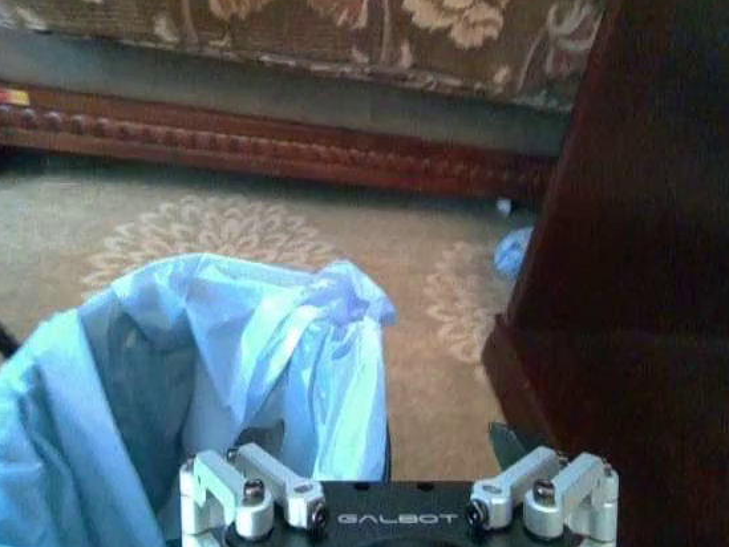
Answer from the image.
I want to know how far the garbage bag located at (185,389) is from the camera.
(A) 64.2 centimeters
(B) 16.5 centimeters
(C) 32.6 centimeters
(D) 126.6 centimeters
(C)
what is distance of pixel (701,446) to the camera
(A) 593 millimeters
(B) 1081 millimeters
(A)
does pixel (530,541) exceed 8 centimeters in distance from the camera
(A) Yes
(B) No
(A)
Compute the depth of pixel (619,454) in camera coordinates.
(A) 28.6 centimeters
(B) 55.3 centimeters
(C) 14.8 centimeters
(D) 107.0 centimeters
(B)
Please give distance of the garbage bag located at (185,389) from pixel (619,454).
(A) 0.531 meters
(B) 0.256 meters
(A)
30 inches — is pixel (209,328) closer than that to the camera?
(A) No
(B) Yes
(B)
